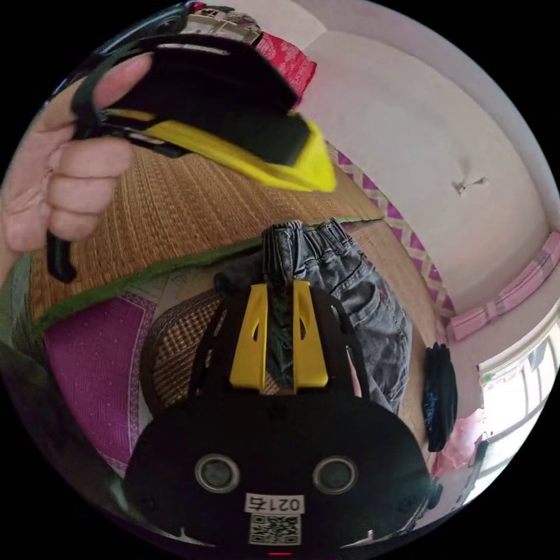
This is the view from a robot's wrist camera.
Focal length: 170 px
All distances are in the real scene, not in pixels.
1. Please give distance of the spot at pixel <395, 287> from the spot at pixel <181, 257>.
4 ft
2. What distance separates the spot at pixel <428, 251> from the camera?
5 ft
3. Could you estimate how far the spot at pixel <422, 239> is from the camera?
5 ft
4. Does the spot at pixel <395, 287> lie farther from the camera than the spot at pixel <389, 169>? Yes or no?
No
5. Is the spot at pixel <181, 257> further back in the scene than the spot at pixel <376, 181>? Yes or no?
No
